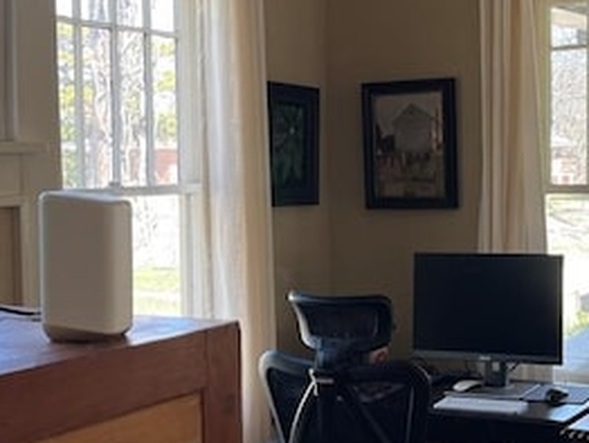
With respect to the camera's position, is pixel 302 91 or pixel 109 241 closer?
pixel 109 241

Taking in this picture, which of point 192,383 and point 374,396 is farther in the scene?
point 374,396

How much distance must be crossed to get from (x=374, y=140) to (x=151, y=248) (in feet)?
3.43

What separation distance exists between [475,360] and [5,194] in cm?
166

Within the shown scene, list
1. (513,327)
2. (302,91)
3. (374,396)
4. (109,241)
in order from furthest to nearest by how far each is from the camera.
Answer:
1. (302,91)
2. (513,327)
3. (374,396)
4. (109,241)

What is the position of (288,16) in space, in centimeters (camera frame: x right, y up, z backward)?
(-2, 78, -404)

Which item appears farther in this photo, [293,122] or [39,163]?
[293,122]

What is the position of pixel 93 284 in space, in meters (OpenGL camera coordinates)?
(-0.24, -0.08, -1.30)

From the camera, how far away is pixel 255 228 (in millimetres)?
3609

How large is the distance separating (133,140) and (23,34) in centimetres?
56

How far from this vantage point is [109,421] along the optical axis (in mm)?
1224

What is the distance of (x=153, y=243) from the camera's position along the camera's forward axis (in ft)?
11.6

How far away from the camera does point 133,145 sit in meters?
3.45

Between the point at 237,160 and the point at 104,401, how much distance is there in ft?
7.75

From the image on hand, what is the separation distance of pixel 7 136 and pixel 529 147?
174 cm

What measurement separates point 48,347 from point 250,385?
2.39 meters

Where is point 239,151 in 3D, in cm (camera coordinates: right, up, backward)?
(-18, 23, -355)

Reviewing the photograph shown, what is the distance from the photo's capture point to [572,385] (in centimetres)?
354

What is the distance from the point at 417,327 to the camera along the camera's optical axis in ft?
11.9

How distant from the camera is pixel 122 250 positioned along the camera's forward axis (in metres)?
1.31

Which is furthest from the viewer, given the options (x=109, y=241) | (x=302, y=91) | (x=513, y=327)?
(x=302, y=91)

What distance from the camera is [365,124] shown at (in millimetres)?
4120

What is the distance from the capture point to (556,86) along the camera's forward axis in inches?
147
